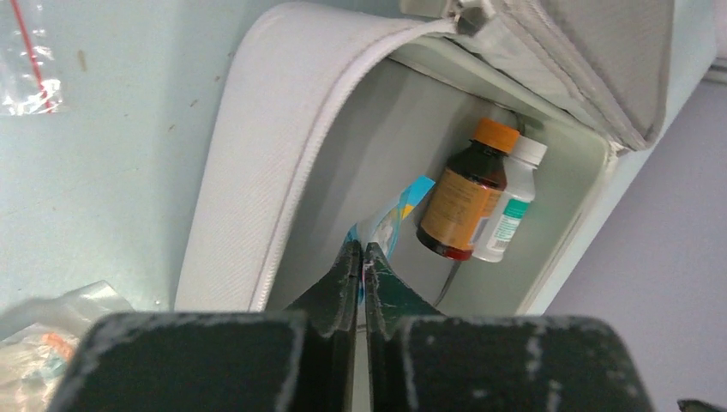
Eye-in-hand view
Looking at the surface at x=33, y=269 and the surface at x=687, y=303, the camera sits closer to the surface at x=33, y=269.
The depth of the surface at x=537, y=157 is 277 millimetres.
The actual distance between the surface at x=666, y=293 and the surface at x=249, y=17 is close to 713 millimetres.
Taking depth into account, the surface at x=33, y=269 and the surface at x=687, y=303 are 767 millimetres apart.
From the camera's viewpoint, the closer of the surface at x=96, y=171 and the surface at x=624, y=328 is the surface at x=96, y=171.
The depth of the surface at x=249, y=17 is 161 millimetres.
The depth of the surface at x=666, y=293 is 582 millimetres.
